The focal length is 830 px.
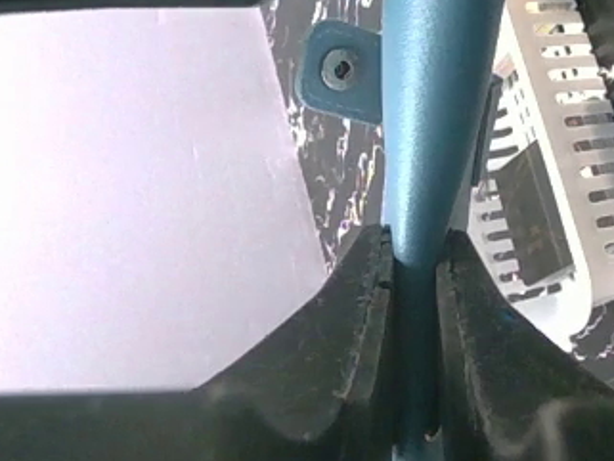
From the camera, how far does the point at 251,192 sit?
82.0 cm

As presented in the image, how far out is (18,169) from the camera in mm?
792

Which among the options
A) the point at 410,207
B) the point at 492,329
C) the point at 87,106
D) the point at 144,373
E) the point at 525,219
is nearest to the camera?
the point at 492,329

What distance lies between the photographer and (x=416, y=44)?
115mm

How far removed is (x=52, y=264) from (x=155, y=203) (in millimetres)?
104

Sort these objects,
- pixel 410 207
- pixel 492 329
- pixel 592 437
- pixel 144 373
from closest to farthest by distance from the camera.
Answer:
pixel 592 437
pixel 492 329
pixel 410 207
pixel 144 373

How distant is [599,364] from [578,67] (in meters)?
0.130

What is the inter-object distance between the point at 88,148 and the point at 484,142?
729 mm

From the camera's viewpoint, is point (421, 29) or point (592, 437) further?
point (421, 29)

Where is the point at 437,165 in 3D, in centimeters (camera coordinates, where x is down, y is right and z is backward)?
(-0.9, 1.9, -11.7)

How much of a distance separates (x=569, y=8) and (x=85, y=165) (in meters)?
0.583

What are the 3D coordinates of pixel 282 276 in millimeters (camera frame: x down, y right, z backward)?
(41, -20, -790)

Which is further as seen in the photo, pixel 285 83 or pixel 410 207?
pixel 285 83

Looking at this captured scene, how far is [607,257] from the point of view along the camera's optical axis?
27.6 centimetres

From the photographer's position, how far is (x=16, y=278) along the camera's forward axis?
0.754 metres

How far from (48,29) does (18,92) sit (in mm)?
78

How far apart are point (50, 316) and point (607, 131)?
565 millimetres

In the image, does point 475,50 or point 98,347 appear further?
point 98,347

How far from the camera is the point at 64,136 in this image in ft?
2.665

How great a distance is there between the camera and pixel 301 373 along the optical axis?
0.280 ft

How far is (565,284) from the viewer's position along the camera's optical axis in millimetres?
357

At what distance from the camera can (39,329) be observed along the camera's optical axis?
2.427 ft

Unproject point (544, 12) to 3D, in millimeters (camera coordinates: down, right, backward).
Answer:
(-83, 90, -301)
